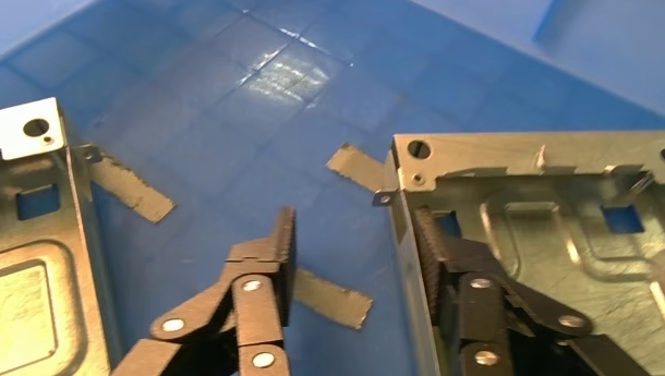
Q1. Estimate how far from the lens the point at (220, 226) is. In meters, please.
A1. roughly 0.230 m

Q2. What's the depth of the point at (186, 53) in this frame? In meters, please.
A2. roughly 0.295 m

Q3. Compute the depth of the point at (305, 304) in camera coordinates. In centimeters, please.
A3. roughly 21.2 cm

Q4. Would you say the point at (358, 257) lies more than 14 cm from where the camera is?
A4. yes

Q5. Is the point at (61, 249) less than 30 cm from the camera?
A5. yes

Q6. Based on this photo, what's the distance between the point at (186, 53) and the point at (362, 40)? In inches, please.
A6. roughly 4.4 in

